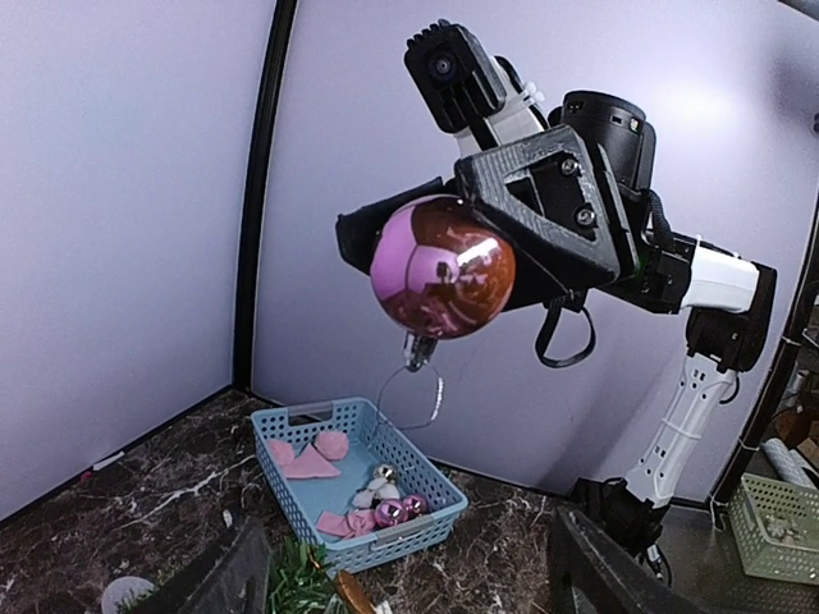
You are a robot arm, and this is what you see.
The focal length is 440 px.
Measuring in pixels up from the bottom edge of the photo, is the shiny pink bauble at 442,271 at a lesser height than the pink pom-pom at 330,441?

no

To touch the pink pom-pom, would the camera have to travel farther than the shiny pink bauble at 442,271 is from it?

yes

